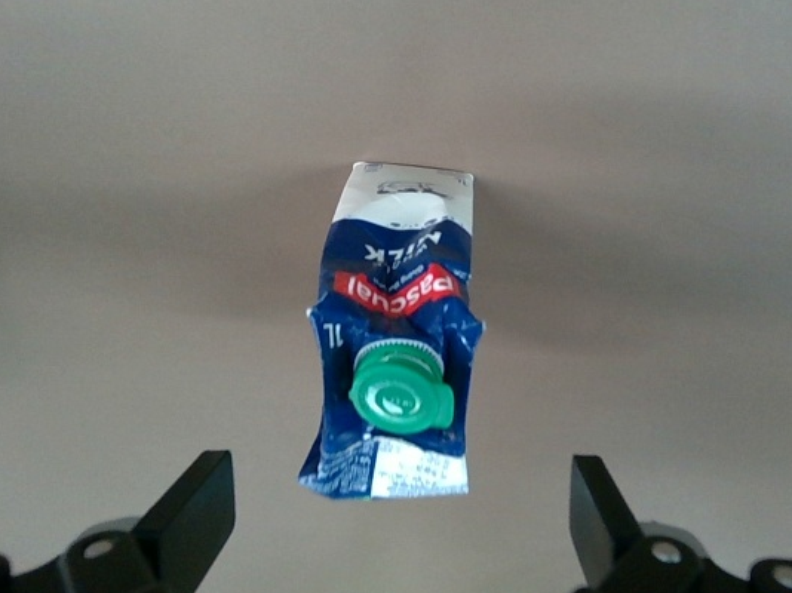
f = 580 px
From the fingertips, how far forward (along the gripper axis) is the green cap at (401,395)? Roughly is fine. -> roughly 3 centimetres
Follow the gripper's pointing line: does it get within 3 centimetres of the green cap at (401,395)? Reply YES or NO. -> YES
